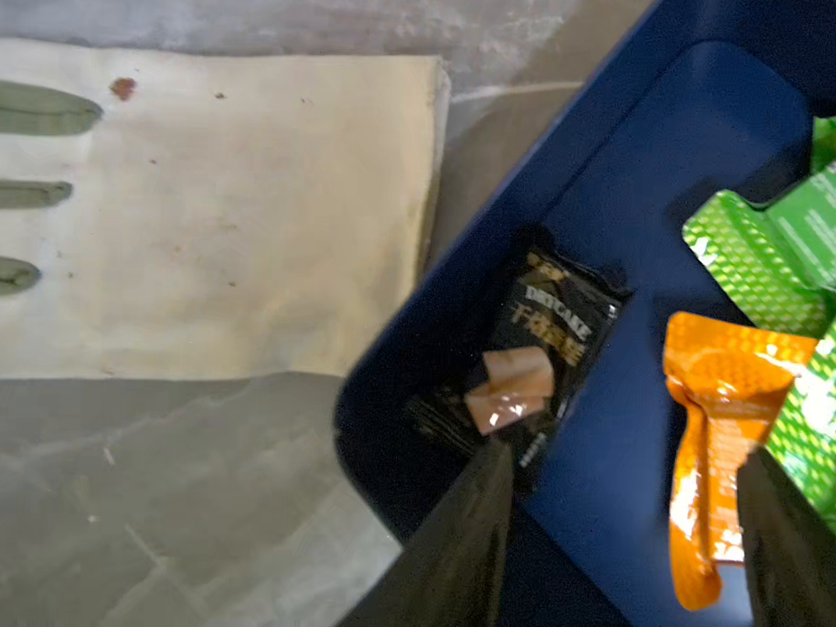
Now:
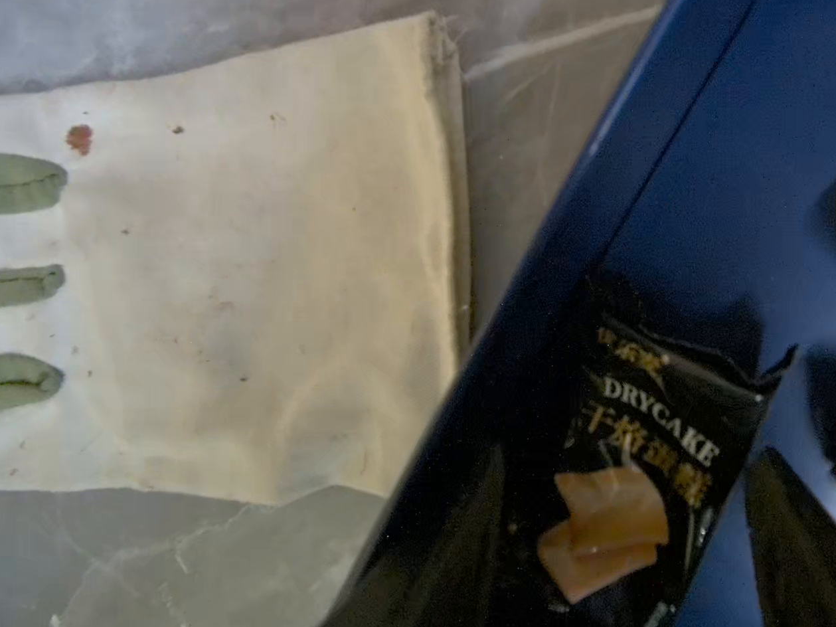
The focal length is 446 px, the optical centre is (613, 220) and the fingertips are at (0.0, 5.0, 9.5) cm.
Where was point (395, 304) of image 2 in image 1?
[373, 238]
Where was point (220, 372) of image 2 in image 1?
[211, 277]
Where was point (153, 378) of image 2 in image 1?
[146, 279]
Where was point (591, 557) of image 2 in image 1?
[501, 402]
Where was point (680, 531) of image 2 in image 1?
[560, 386]
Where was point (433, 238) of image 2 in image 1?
[412, 196]
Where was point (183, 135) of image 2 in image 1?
[223, 100]
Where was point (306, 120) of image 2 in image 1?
[329, 107]
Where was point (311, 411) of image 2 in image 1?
[290, 308]
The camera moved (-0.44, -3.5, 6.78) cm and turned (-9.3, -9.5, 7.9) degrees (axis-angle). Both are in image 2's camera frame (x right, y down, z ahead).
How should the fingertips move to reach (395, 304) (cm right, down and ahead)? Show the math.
Same point in image 1: (373, 238)
Lens distortion: small
With the camera's turn undone = (373, 238) rotated by (9.3, 9.5, -7.9) degrees = (461, 193)
Shift in y = 193 - 304 = -111 px
Pixels from centre = 193 - 220 = -27 px
Depth = (focal length * move down - pixels from centre * move ahead) / shift = (446 * (-3.5) - (-27) * 6.78) / (-111) = (-1561 - (-183.06)) / (-111) = -1377.94 / (-111) = 12.4 cm
Right of the camera = (x - centre x) * depth / focal length = (395 - 613) * 12.4 / 446 = -6.1 cm
Down from the camera = (y - centre y) * depth / focal length = (304 - 220) * 12.4 / 446 = 2.3 cm
Offset = (right, down, depth) - fingertips = (-6.1, 2.3, 12.4) - (0.0, 5.0, 9.5) = (-6.1, -2.7, 2.9) cm
If I closed now, would that point be between the fingertips? no
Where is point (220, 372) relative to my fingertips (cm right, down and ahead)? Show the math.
Same point in image 1: (211, 277)
Lens distortion: small
With the camera's turn undone = (211, 277) rotated by (9.3, 9.5, -7.9) degrees = (338, 245)
Shift in y = 245 - 372 = -127 px
Pixels from centre = 245 - 220 = 25 px
Depth = (focal length * move down - pixels from centre * move ahead) / shift = (446 * (-3.5) - 25 * 6.78) / (-127) = (-1561 - 169.5) / (-127) = -1730.5 / (-127) = 13.6 cm
Right of the camera ≈ -12.1 cm
Down from the camera ≈ 4.4 cm
Offset = (right, down, depth) - fingertips = (-12.1, 4.4, 13.6) - (0.0, 5.0, 9.5) = (-12.1, -0.6, 4.1) cm
If I closed now, would that point be between the fingertips? no
